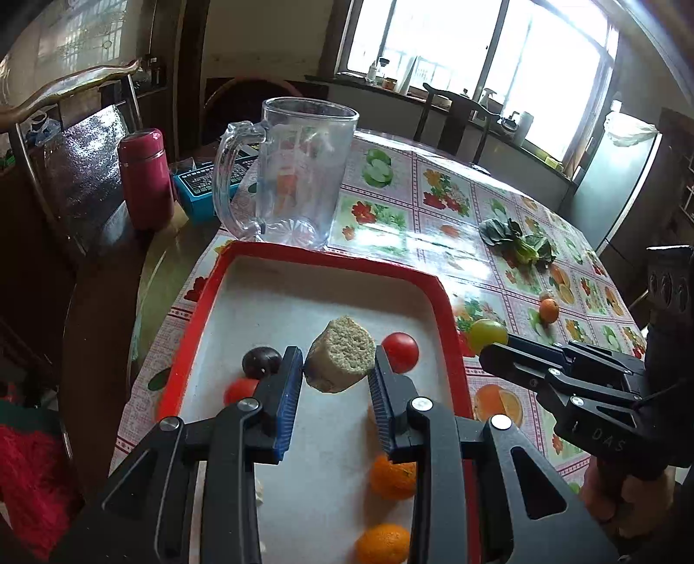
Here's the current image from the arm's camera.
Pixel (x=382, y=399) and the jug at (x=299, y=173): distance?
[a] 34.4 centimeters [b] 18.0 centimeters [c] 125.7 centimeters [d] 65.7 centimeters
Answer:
[b] 18.0 centimeters
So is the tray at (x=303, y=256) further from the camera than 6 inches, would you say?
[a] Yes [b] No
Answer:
[a] Yes
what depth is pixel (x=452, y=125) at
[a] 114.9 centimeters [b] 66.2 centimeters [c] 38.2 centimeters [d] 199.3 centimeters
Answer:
[a] 114.9 centimeters
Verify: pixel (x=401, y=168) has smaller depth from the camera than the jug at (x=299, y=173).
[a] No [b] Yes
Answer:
[a] No
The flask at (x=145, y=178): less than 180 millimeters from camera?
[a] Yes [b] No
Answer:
[b] No
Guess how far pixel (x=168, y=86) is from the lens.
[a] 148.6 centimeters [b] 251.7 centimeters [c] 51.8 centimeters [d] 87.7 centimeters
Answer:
[d] 87.7 centimeters
